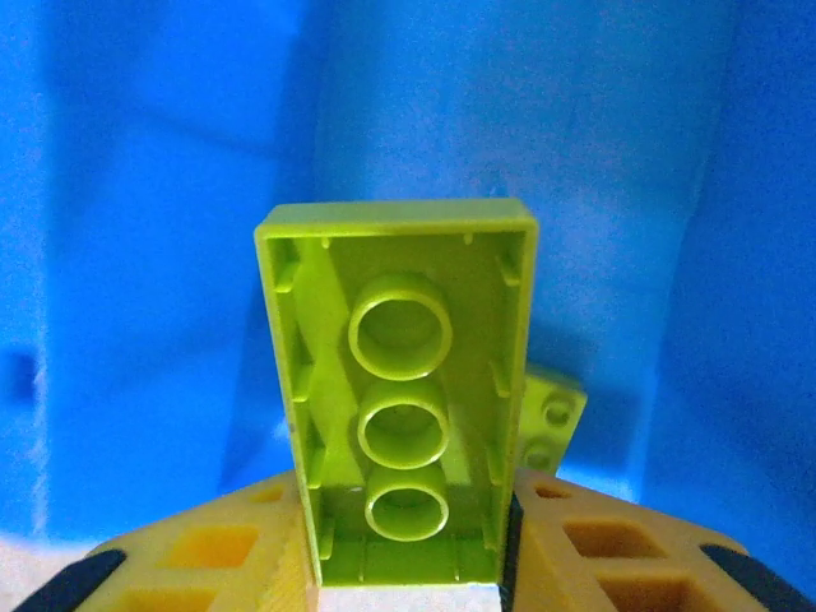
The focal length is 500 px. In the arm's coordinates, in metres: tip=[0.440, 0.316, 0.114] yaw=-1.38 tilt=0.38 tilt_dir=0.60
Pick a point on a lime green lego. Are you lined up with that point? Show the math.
Lime green lego: at (402, 383)
Spot straight below the gripper: (410, 496)
Gap right in the picture: about 0.001 m
Gap up in the picture: about 0.026 m
Picture right, in the arm's axes = (cos(yaw), sin(yaw)) = (cos(-1.38), sin(-1.38)) = (0.190, -0.982)
Picture up, in the arm's axes = (-sin(yaw), cos(yaw)) = (0.982, 0.190)
Move = gap right * picture right + gap up * picture up = 0.001 * (0.190, -0.982) + 0.026 * (0.982, 0.190) = (0.026, 0.004) m
Goal = tip + move = (0.440, 0.316) + (0.026, 0.004) = (0.466, 0.320) m
Length of the move = sqrt(0.026^2 + 0.004^2) = 0.026 m
Lined up (within 0.02 m)? 0.026 >= 0.02, so no
